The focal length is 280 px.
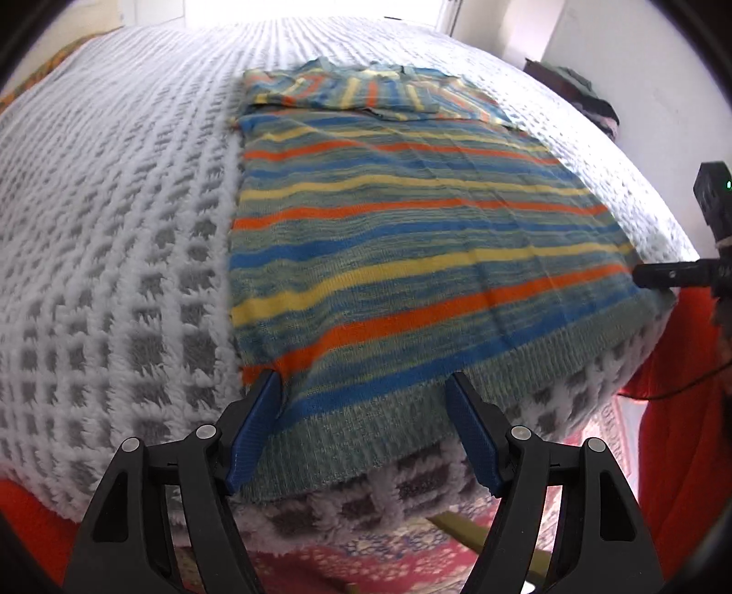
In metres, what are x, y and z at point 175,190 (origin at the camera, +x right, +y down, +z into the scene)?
(-0.140, -0.083, 0.165)

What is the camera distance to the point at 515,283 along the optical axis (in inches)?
5.56

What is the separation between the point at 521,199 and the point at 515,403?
163mm

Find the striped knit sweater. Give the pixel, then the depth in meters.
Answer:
(403,256), 0.143 meters

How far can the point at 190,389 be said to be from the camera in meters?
0.101

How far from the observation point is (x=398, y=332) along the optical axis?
0.399 ft

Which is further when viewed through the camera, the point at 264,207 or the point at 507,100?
the point at 507,100

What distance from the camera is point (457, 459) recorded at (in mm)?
105

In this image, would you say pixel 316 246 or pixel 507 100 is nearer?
pixel 316 246

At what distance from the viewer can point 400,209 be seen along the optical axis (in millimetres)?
163

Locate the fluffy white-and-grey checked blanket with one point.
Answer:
(115, 256)

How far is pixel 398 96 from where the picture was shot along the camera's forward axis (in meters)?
0.277

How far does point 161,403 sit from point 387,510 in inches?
4.22

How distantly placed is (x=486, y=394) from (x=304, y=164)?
0.186 m

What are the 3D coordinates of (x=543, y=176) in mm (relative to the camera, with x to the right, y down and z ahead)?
(187, -128, 227)

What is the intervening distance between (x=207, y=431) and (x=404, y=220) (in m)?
0.143

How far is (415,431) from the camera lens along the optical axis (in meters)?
0.103

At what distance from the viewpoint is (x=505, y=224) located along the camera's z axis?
6.65 inches

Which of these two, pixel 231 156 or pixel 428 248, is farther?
pixel 231 156
